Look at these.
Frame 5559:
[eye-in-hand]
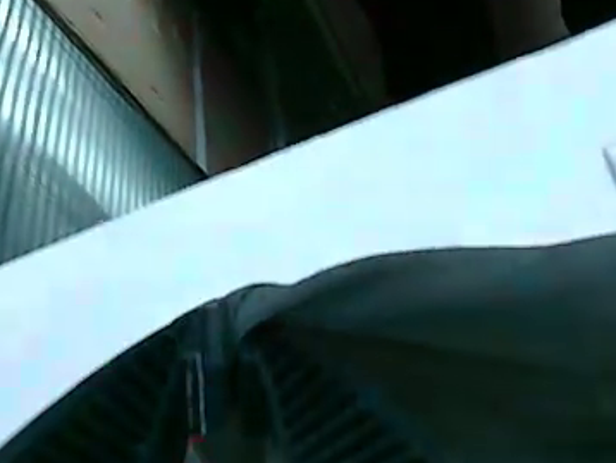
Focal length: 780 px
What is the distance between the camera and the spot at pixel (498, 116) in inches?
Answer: It's 20.7 in away.
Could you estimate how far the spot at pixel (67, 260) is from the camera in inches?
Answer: Roughly 24.3 in from the viewpoint.
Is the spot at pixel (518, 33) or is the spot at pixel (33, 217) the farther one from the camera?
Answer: I'd go with the spot at pixel (518, 33).
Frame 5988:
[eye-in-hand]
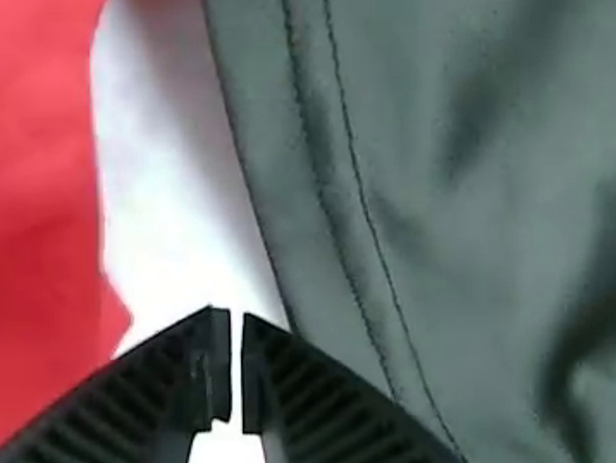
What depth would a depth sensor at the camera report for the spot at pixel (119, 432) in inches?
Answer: Around 3.8 in.
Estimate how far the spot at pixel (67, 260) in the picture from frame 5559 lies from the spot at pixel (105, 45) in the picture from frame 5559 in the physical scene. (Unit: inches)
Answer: Somewhere around 34.1 in.
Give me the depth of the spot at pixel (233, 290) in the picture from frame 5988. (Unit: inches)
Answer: The camera is 6.3 in from the spot at pixel (233, 290) in the picture from frame 5988.
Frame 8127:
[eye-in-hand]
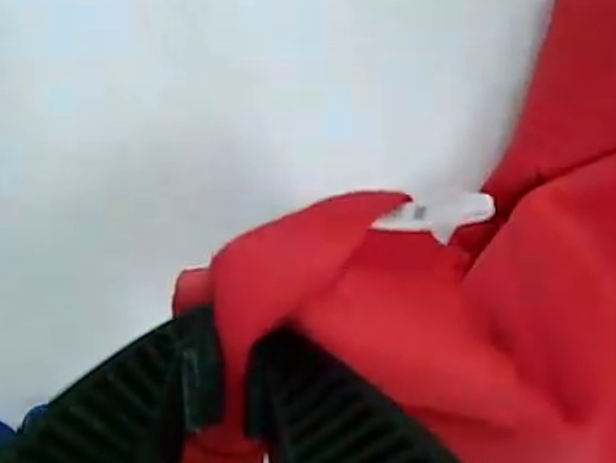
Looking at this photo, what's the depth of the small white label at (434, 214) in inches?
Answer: Roughly 7.6 in from the viewpoint.
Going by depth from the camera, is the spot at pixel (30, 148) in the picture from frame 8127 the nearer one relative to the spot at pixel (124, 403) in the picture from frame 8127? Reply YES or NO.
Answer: NO
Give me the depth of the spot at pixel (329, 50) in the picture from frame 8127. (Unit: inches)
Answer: Roughly 8.2 in.
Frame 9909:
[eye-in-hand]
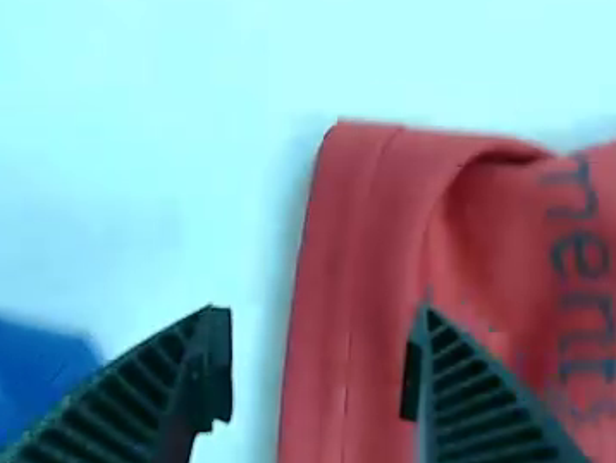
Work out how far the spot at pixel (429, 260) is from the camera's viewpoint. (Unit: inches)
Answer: The spot at pixel (429, 260) sits about 7.9 in away.
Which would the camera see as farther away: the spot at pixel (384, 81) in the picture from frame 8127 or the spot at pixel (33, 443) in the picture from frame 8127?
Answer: The spot at pixel (384, 81) in the picture from frame 8127 is deeper.
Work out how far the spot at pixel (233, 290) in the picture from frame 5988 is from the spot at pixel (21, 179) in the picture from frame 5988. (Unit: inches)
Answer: Close to 2.0 in.
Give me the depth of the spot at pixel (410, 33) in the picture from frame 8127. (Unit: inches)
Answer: I'd estimate 8.0 in.
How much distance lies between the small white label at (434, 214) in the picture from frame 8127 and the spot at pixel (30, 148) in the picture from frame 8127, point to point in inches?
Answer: roughly 4.9 in
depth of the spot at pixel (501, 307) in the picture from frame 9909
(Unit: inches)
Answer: The depth is 8.0 in.
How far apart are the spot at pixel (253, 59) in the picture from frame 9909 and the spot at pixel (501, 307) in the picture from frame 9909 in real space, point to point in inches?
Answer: It comes to 3.7 in.
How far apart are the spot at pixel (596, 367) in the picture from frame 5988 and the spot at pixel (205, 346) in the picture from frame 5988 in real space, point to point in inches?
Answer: About 3.4 in apart.
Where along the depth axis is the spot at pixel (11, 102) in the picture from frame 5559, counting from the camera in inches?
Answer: About 42.6 in from the camera.
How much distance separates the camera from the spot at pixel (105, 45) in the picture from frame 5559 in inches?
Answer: 54.6 in from the camera.
